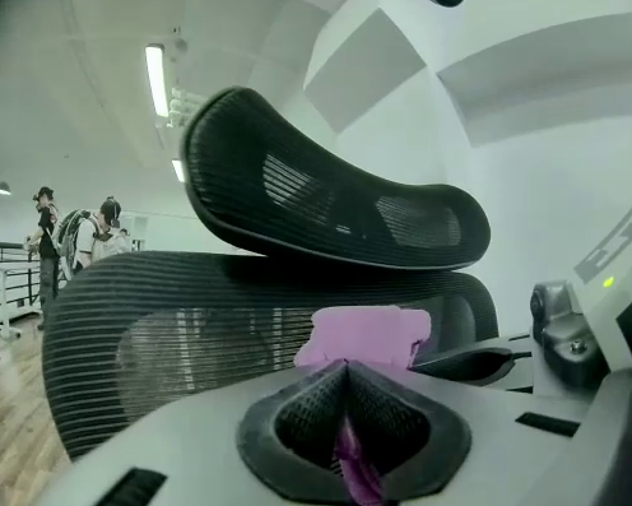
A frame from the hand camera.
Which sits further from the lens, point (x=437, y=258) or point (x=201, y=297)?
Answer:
point (x=437, y=258)
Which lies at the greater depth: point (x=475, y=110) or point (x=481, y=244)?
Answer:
point (x=475, y=110)
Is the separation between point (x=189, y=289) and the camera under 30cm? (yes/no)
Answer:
yes
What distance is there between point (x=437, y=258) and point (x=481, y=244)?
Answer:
approx. 10.7cm
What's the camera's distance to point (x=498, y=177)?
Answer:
approx. 35.9cm
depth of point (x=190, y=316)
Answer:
approx. 12.4cm
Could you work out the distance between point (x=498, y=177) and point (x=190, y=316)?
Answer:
approx. 65.6cm
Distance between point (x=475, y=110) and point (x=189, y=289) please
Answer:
approx. 78.2cm
